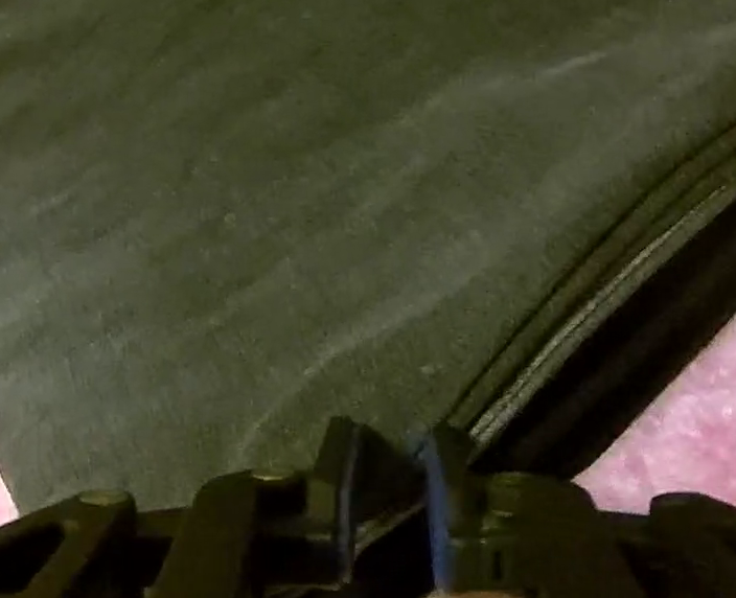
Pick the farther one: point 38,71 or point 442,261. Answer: point 38,71
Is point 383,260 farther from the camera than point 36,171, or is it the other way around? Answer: point 36,171
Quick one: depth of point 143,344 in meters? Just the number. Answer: 0.199
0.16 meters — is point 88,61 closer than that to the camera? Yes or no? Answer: No.
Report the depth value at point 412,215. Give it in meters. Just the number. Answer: 0.186
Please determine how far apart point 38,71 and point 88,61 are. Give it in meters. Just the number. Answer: 0.022
